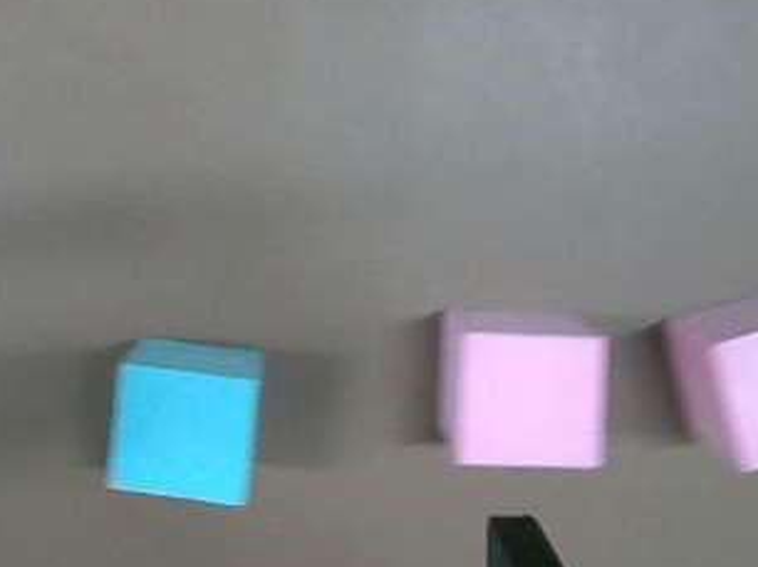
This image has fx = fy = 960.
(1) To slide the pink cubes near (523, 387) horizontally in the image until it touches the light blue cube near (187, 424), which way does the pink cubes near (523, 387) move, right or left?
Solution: Left
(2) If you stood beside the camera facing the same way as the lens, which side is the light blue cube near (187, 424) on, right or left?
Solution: Left
